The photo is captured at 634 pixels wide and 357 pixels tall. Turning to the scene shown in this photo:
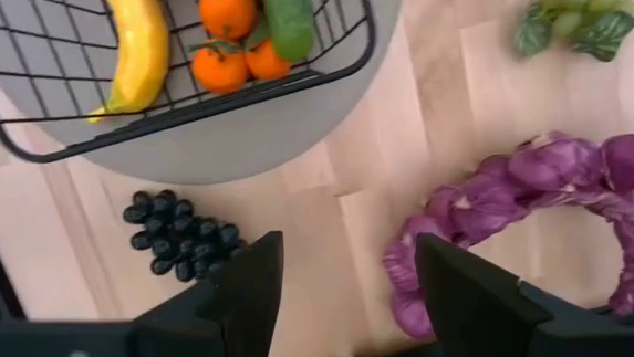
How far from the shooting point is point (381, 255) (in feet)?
1.182

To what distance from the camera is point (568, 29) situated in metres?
0.307

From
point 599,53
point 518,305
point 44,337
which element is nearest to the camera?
point 44,337

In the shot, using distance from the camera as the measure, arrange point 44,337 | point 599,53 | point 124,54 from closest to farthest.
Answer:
1. point 44,337
2. point 124,54
3. point 599,53

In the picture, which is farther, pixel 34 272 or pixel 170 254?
pixel 34 272

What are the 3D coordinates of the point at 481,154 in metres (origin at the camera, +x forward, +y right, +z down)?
(0.347, 0.160, -0.024)

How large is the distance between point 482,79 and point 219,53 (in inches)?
9.32

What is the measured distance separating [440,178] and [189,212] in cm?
23.7

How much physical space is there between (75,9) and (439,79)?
0.322 metres

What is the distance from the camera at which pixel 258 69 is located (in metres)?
0.285

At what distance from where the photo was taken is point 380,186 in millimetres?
347

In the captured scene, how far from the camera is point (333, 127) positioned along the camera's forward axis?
13.20 inches

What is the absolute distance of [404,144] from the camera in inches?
13.46

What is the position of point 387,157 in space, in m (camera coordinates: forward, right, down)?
(0.343, 0.068, -0.020)

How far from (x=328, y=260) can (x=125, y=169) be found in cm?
21.0

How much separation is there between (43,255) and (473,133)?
1.409 feet

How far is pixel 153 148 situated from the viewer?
1.080 feet

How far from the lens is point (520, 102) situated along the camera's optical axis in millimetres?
340

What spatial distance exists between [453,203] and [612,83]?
219 mm

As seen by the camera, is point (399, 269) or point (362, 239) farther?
point (362, 239)

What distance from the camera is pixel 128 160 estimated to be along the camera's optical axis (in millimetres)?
330

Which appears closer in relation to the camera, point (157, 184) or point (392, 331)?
point (157, 184)

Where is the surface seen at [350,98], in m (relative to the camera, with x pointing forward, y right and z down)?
(0.331, 0.031, -0.073)
